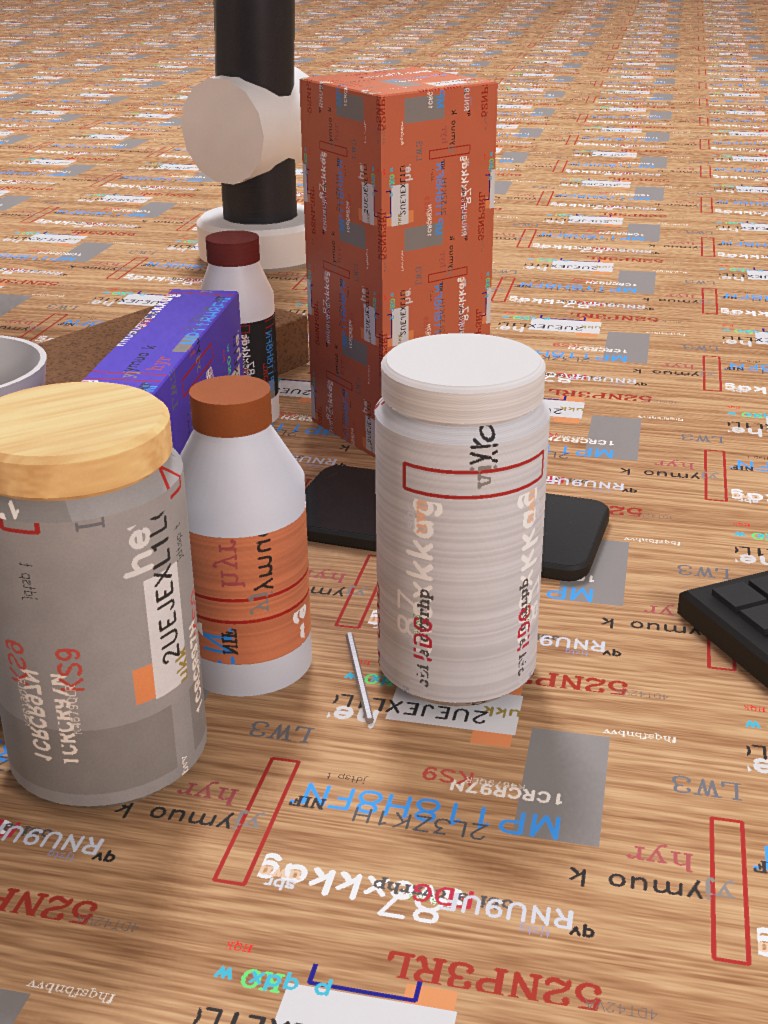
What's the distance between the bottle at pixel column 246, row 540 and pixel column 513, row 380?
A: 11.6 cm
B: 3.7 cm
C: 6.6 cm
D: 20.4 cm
A
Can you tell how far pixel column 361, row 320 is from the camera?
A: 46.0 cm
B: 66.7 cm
B
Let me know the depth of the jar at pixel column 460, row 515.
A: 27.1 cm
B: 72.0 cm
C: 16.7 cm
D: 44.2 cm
D
